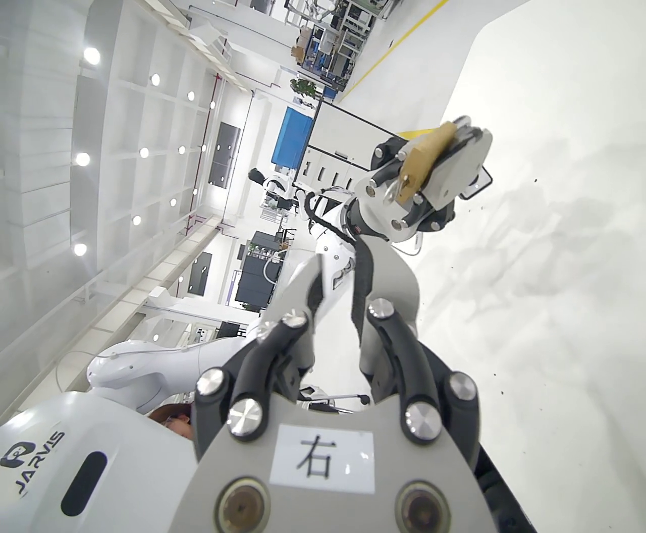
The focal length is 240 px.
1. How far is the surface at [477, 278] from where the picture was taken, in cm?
33.9
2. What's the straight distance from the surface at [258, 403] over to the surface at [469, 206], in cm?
42.4
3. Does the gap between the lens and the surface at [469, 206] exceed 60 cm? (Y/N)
N.
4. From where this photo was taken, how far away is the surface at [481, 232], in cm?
34.8
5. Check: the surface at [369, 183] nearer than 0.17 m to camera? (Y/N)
N.
